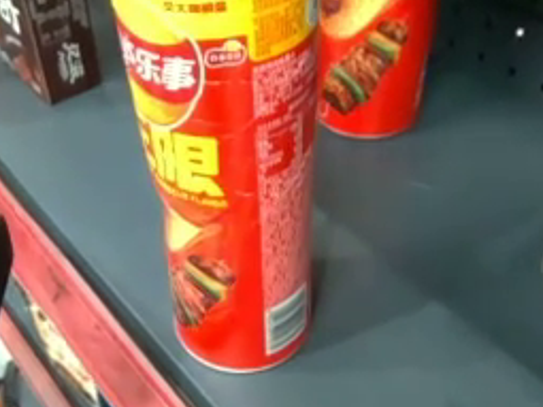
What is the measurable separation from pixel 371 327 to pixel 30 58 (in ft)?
0.993

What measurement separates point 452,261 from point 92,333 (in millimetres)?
195

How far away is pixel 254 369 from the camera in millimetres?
324

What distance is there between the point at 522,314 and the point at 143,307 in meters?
0.190

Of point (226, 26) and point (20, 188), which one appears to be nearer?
point (226, 26)

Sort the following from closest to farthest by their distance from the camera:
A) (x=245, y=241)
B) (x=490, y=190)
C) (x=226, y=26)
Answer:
(x=226, y=26) < (x=245, y=241) < (x=490, y=190)

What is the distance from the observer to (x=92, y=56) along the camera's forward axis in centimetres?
49.9

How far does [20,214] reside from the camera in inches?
16.19

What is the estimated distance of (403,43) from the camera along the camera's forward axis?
1.342ft

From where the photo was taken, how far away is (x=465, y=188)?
1.340 feet

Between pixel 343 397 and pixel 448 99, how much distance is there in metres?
0.235

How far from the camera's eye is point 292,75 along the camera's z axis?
9.29 inches

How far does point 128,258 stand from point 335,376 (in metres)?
0.137

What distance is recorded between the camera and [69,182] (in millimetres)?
438

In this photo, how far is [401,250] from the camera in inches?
14.82

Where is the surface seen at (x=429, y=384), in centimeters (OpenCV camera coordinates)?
(7.2, 8.3, 31.6)

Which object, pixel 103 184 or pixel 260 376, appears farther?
pixel 103 184

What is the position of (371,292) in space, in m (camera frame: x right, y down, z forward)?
(0.051, 0.046, 0.356)

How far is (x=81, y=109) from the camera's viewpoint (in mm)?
493

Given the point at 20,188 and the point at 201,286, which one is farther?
the point at 20,188

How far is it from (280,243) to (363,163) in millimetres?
160

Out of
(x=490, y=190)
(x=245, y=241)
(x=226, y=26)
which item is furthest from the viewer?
(x=490, y=190)

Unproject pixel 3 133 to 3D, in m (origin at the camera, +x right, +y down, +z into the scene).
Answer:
(-0.184, -0.048, 0.477)
